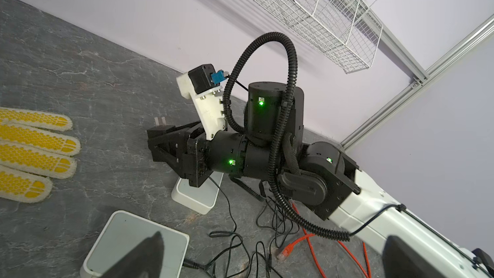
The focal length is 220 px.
Forward gap along the tool axis between gripper tips and the flat white switch @ [124, 237]? No need to be exact. Reply in plain English. Answer: 13 cm forward.
How far to go forward till I'm level with the smaller white box @ [195, 198]? No need to be exact. Reply in plain English. Answer: The smaller white box @ [195, 198] is 21 cm ahead.
The gripper needs to line up with the smaller white box @ [195, 198]; what side-to-side move does that take? No need to be exact. Reply in plain English. Answer: It's 11 cm left.
left or right for the flat white switch @ [124, 237]
Reply in plain English. Answer: The flat white switch @ [124, 237]? left.
